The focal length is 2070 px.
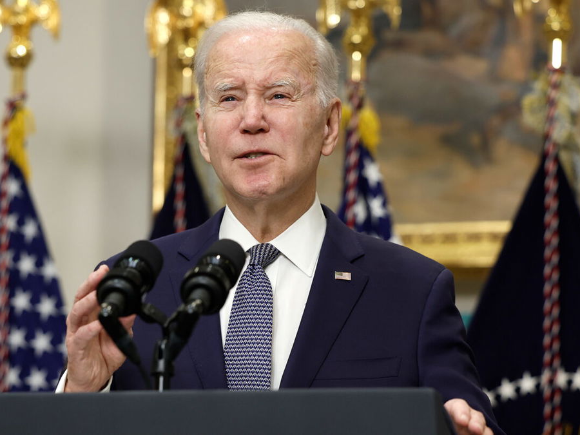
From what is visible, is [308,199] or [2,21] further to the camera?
[2,21]

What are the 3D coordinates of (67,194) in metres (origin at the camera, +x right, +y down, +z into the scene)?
(-1.39, -0.14, 12.93)

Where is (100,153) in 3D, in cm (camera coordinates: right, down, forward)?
(-118, -40, 1284)

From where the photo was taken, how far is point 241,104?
17.5ft

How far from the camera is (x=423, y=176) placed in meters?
11.7

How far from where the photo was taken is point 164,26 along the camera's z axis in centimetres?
1158

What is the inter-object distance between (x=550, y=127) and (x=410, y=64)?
1.80 m

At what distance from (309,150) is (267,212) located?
0.20m

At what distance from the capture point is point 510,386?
32.6 feet

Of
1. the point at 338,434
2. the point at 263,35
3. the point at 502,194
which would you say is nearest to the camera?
the point at 338,434

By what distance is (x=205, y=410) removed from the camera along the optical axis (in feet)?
10.3

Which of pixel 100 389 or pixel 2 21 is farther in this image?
pixel 2 21

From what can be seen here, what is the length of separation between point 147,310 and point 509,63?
8.00m

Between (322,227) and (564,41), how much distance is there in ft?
16.3

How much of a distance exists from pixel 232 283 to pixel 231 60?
172 centimetres

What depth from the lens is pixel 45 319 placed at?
11652mm

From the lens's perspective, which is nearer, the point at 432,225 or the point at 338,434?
the point at 338,434

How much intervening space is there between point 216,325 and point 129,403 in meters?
1.86

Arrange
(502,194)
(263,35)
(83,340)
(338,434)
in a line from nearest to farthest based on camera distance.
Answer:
(338,434)
(83,340)
(263,35)
(502,194)

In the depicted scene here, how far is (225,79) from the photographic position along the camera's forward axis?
5326 mm

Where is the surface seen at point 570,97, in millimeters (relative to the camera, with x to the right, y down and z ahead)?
(1433, -614, 10609)

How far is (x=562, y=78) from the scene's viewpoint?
405 inches

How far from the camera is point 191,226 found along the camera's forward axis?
11.6 meters
